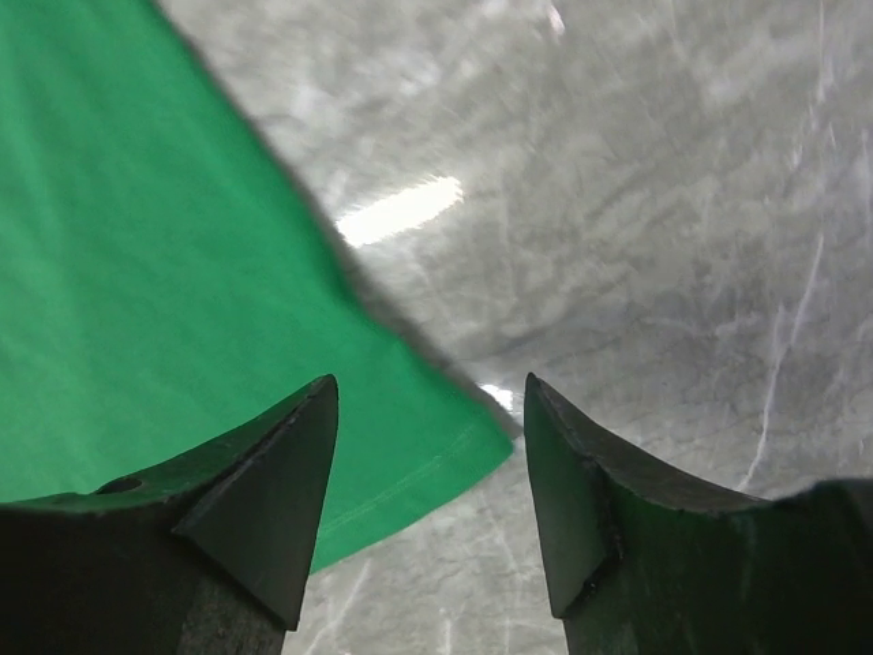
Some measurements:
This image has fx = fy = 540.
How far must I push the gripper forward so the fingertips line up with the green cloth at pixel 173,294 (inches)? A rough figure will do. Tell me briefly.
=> 3 in or so.
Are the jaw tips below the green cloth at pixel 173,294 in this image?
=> Yes.
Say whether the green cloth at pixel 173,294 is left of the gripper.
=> yes
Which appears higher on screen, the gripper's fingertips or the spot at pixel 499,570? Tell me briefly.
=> In the camera image, the gripper's fingertips appear higher than the spot at pixel 499,570.
